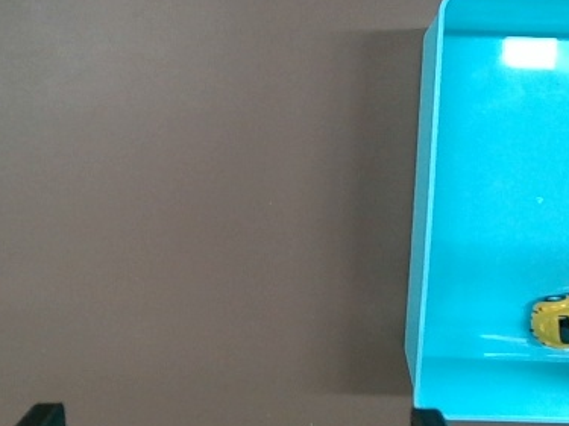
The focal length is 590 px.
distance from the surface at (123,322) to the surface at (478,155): 36.1 cm.
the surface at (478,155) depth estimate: 52.1 cm.
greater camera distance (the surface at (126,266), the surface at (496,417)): The surface at (126,266).
